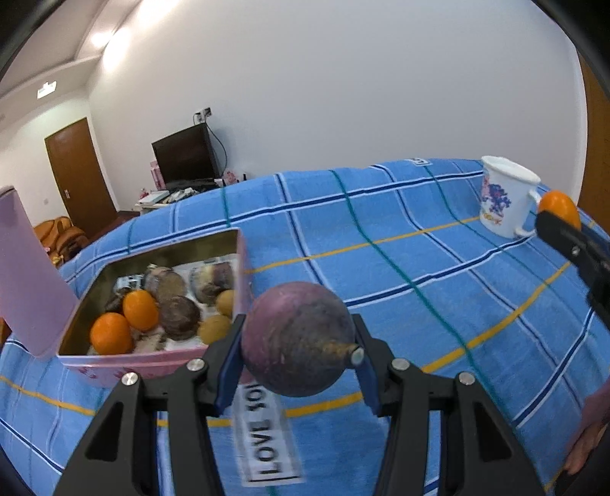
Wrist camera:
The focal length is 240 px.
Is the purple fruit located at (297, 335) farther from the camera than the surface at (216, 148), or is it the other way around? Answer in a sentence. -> Between the purple fruit located at (297, 335) and the surface at (216, 148), the greater distance from the camera belongs to the surface at (216, 148).
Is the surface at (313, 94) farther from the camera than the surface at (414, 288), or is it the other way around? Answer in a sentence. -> Between the surface at (313, 94) and the surface at (414, 288), the greater distance from the camera belongs to the surface at (313, 94).
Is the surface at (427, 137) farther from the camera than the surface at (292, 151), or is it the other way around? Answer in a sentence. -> Between the surface at (427, 137) and the surface at (292, 151), the greater distance from the camera belongs to the surface at (292, 151).
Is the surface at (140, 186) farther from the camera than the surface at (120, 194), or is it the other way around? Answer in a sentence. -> Between the surface at (140, 186) and the surface at (120, 194), the greater distance from the camera belongs to the surface at (120, 194).
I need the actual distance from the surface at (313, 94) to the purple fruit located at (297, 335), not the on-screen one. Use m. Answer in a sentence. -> Measured point to point, the surface at (313, 94) and the purple fruit located at (297, 335) are 1.355 m apart.
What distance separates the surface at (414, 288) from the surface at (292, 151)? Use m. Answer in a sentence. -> The estimated distance from the surface at (292, 151) to the surface at (414, 288) is 1.342 m.
